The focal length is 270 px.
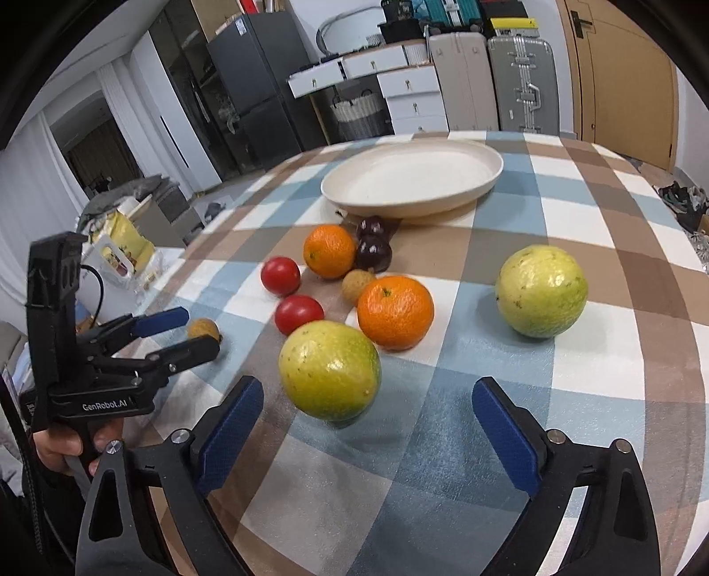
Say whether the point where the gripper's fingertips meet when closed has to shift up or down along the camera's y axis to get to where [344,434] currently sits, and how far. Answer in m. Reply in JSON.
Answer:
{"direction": "down", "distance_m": 0.037}

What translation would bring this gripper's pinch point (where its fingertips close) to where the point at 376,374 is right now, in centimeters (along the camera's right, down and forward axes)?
(0.3, -0.3, 0.2)

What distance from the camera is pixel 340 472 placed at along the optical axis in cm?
12.9

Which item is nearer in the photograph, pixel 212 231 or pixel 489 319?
pixel 489 319

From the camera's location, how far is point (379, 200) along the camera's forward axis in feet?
0.959

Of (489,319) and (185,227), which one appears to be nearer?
(489,319)

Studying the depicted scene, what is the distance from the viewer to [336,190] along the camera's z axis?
0.314 metres

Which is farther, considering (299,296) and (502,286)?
(299,296)

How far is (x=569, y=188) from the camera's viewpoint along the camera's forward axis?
9.13 inches

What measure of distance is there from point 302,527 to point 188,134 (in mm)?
3842

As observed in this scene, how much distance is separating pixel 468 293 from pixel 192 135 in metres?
3.733

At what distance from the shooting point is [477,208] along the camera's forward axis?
0.245 m

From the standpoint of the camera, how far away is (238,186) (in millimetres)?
2645

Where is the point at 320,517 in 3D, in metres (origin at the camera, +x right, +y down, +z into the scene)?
(-0.026, 0.114, 0.112)

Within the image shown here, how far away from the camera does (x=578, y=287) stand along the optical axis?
0.109 m

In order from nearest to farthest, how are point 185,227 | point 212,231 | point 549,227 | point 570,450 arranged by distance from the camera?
1. point 570,450
2. point 549,227
3. point 212,231
4. point 185,227

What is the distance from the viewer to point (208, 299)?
10.89 inches

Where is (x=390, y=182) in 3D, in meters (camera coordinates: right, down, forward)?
(0.028, -0.157, 0.319)

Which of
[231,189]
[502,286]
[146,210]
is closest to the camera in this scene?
[502,286]

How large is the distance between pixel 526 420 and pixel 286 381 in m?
0.106

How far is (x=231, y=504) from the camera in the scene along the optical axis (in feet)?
0.407

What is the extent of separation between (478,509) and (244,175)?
11.190ft

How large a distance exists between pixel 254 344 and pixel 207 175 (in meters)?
3.731

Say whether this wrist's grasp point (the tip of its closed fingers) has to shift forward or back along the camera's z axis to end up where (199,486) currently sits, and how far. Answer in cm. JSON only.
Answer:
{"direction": "back", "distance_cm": 7.7}

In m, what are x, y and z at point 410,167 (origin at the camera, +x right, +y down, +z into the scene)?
(0.058, -0.191, 0.337)

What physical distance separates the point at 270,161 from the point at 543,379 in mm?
2817

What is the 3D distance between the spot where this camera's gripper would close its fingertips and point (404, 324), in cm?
3.9
